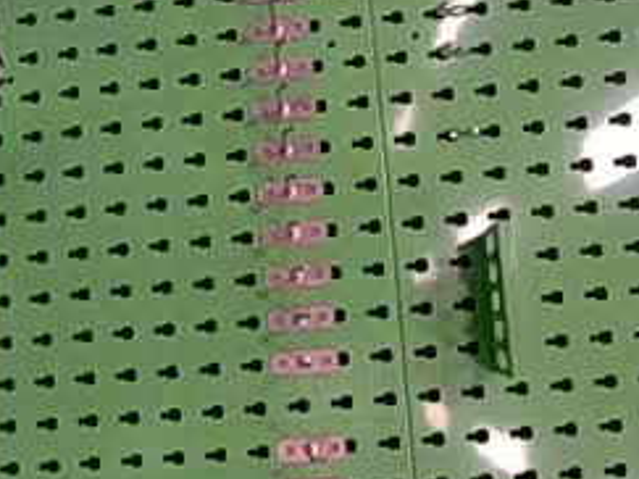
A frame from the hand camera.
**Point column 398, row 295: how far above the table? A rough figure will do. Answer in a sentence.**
Measured up from the table, point column 398, row 295 is at 0.00 m.

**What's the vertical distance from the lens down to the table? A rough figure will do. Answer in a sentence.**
The camera is 0.66 m above the table.

